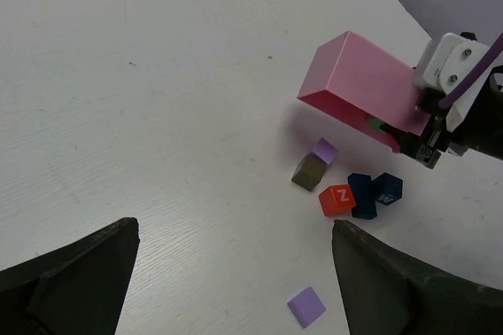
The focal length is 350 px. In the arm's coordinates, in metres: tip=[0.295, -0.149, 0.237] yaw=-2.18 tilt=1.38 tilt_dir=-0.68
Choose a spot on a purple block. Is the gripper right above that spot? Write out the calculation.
Purple block: pixel (306, 306)
Spot straight below the gripper: (167, 308)
Gap right in the image ~ 0.148 m
Gap up in the image ~ 0.008 m
Image right, in the arm's axes = (cos(yaw), sin(yaw)) = (cos(-2.18), sin(-2.18)) = (-0.572, -0.820)
Image up, in the arm's axes = (-sin(yaw), cos(yaw)) = (0.820, -0.572)
Move = gap right * image right + gap up * image up = 0.148 * (-0.572, -0.820) + 0.008 * (0.820, -0.572) = (-0.078, -0.126) m
New position = tip + move = (0.295, -0.149) + (-0.078, -0.126) = (0.217, -0.275) m
Length of the move = sqrt((-0.078)**2 + (-0.126)**2) = 0.148 m
Lined up (within 0.02 m)? 0.148 >= 0.02, so no
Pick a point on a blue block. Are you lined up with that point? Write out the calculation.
Blue block: pixel (359, 182)
Spot straight below the gripper: (167, 308)
Gap right in the image ~ 0.234 m
Gap up in the image ~ 0.169 m
Image right, in the arm's axes = (cos(yaw), sin(yaw)) = (cos(-2.18), sin(-2.18)) = (-0.572, -0.820)
Image up, in the arm's axes = (-sin(yaw), cos(yaw)) = (0.820, -0.572)
Move = gap right * image right + gap up * image up = 0.234 * (-0.572, -0.820) + 0.169 * (0.820, -0.572) = (0.005, -0.289) m
New position = tip + move = (0.295, -0.149) + (0.005, -0.289) = (0.300, -0.438) m
Length of the move = sqrt(0.005**2 + (-0.289)**2) = 0.289 m
Lined up (within 0.02 m)? 0.289 >= 0.02, so no
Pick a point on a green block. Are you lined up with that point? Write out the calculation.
Green block: pixel (308, 175)
Spot straight below the gripper: (167, 308)
Gap right in the image ~ 0.149 m
Gap up in the image ~ 0.157 m
Image right, in the arm's axes = (cos(yaw), sin(yaw)) = (cos(-2.18), sin(-2.18)) = (-0.572, -0.820)
Image up, in the arm's axes = (-sin(yaw), cos(yaw)) = (0.820, -0.572)
Move = gap right * image right + gap up * image up = 0.149 * (-0.572, -0.820) + 0.157 * (0.820, -0.572) = (0.044, -0.212) m
New position = tip + move = (0.295, -0.149) + (0.044, -0.212) = (0.339, -0.361) m
Length of the move = sqrt(0.044**2 + (-0.212)**2) = 0.217 m
Lined up (within 0.02 m)? 0.217 >= 0.02, so no
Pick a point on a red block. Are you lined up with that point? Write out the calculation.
Red block: pixel (336, 199)
Spot straight below the gripper: (167, 308)
Gap right in the image ~ 0.185 m
Gap up in the image ~ 0.130 m
Image right, in the arm's axes = (cos(yaw), sin(yaw)) = (cos(-2.18), sin(-2.18)) = (-0.572, -0.820)
Image up, in the arm's axes = (-sin(yaw), cos(yaw)) = (0.820, -0.572)
Move = gap right * image right + gap up * image up = 0.185 * (-0.572, -0.820) + 0.130 * (0.820, -0.572) = (0.001, -0.226) m
New position = tip + move = (0.295, -0.149) + (0.001, -0.226) = (0.296, -0.375) m
Length of the move = sqrt(0.001**2 + (-0.226)**2) = 0.226 m
Lined up (within 0.02 m)? 0.226 >= 0.02, so no
